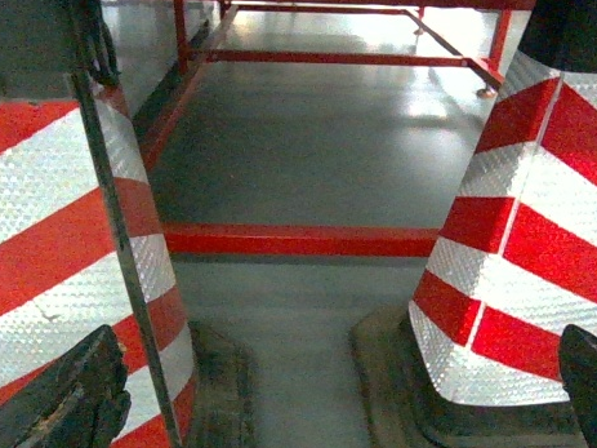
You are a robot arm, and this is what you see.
Question: Tell me the distance from the viewpoint to the spot at pixel (480, 167).
[A] 24.4 in
[B] 11.3 in
Answer: [A]

Question: depth of the spot at pixel (101, 421)
[A] 3.3 in
[B] 7.1 in
Answer: [A]

Question: depth of the spot at pixel (84, 122)
[A] 16.1 in
[B] 3.6 in
[C] 6.0 in
[D] 9.8 in
Answer: [A]

Question: Which is nearer to the camera, would you say: the spot at pixel (347, 358) or the spot at pixel (179, 105)?
[A] the spot at pixel (347, 358)
[B] the spot at pixel (179, 105)
Answer: [A]

Question: Compare the depth of the spot at pixel (584, 385) and the spot at pixel (548, 319); which is closer to the camera?
[A] the spot at pixel (548, 319)
[B] the spot at pixel (584, 385)
Answer: [B]

Question: Can you estimate how far the spot at pixel (584, 385) is from the spot at pixel (347, 358)?
[A] 54.5 in
[B] 30.6 in
Answer: [B]

